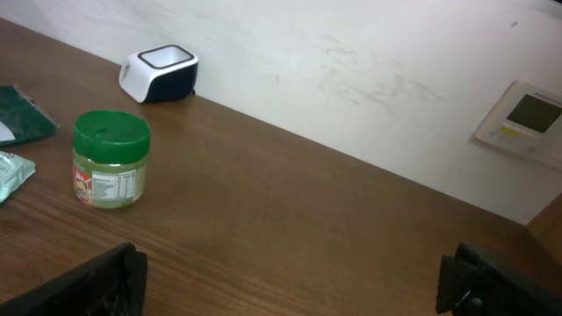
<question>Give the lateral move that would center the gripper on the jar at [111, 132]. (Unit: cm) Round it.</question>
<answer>16 cm to the left, more or less.</answer>
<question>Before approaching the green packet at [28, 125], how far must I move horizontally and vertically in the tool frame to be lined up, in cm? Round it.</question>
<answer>Move the gripper 31 cm to the left and 4 cm down.</answer>
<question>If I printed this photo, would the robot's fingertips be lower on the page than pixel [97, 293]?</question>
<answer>No.</answer>
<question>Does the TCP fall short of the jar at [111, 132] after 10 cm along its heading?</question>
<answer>yes</answer>
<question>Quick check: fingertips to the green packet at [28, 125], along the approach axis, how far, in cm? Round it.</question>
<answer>26 cm from the fingertips.</answer>
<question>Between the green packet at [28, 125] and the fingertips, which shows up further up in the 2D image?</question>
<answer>In the 2D image, the green packet at [28, 125] appears further up.</answer>
